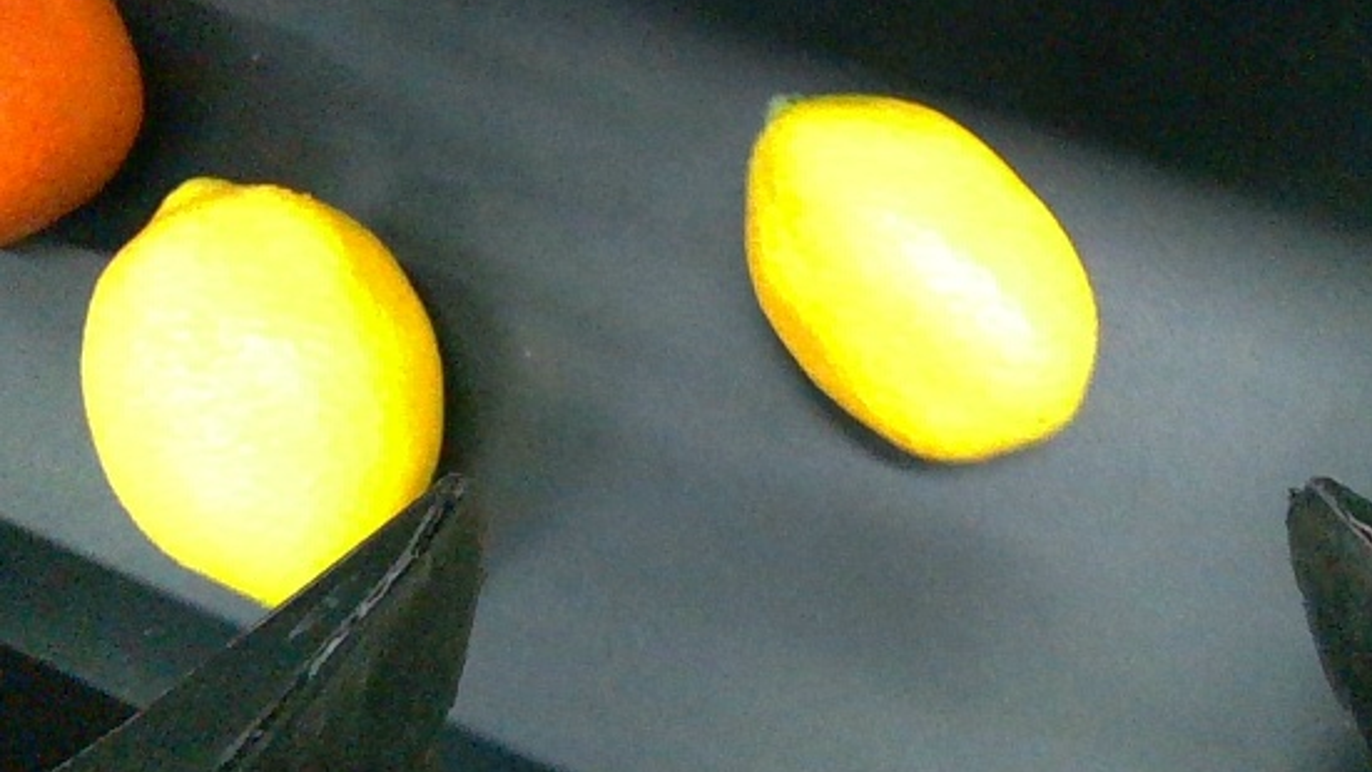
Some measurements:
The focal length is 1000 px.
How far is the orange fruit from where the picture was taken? 22.1 cm
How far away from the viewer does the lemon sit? 18.7 cm
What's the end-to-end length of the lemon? 8.5 cm
